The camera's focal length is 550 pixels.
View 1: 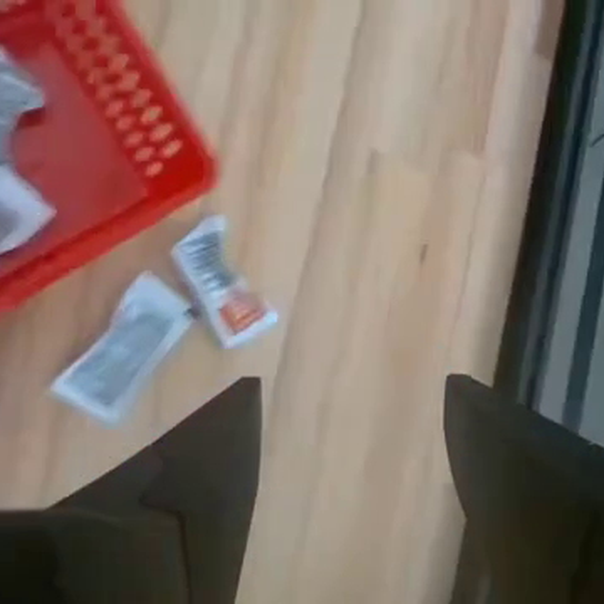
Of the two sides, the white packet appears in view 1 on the left.
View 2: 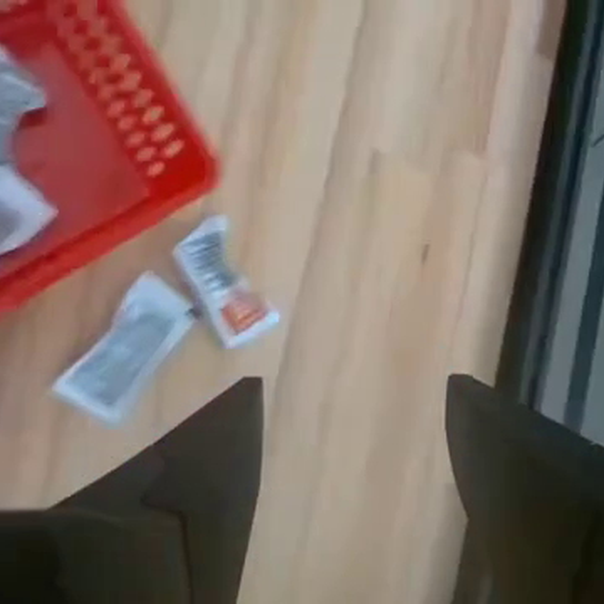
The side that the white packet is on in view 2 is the left.
